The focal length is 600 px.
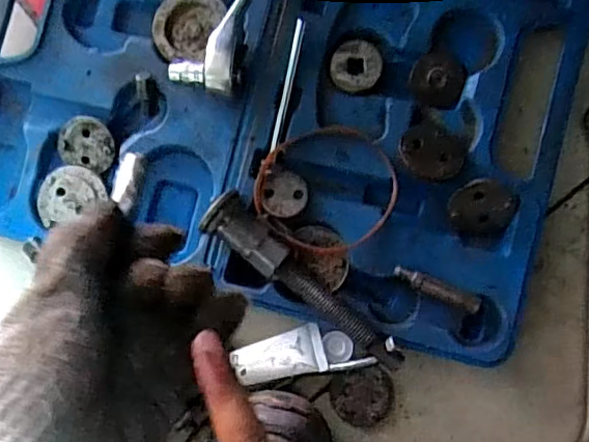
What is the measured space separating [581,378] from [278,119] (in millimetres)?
257

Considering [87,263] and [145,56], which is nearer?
[87,263]

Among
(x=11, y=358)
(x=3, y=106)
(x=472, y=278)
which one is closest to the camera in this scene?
(x=11, y=358)

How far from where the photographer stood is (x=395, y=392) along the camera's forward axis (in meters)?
0.400

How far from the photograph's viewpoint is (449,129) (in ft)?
1.269

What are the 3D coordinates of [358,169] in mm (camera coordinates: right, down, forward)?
(41, -33, 383)

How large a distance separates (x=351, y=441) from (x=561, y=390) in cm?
14.0

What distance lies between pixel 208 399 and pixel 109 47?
27.3cm

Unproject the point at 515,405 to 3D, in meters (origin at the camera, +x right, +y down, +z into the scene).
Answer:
(0.144, 0.120, 0.392)

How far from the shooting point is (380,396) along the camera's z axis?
15.59 inches

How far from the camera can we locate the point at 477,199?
0.381 metres

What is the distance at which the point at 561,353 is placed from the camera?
15.42 inches

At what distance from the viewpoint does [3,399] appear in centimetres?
21.5

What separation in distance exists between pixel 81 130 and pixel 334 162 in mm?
177

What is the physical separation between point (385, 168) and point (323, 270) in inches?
3.06

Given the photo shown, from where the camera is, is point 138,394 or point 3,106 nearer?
point 138,394

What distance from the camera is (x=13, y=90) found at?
41.8 centimetres

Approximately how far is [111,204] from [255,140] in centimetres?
14.4

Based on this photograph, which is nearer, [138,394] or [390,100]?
[138,394]

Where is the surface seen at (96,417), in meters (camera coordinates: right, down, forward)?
(-0.075, 0.075, 0.228)

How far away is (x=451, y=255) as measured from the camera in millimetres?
378

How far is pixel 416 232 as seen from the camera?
1.254 feet

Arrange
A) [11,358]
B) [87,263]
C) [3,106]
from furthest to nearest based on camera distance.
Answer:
[3,106]
[87,263]
[11,358]
